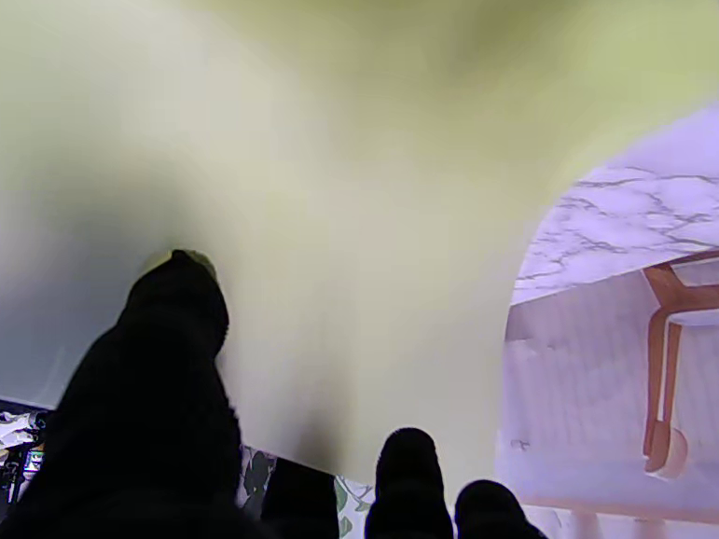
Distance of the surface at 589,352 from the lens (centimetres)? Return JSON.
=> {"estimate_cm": 57.3}
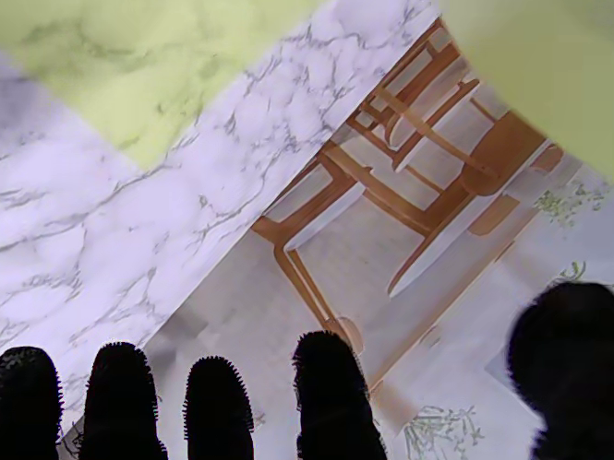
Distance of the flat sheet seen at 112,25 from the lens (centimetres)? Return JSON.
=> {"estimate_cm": 19.5}
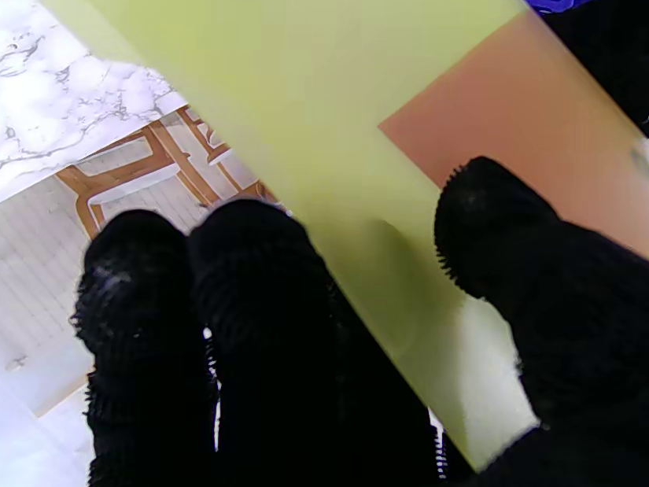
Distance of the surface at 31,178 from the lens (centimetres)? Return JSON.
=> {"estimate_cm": 41.9}
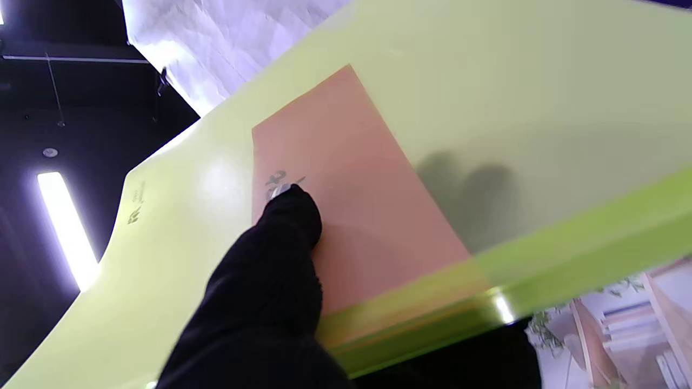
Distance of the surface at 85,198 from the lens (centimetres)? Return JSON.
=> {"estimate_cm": 221.4}
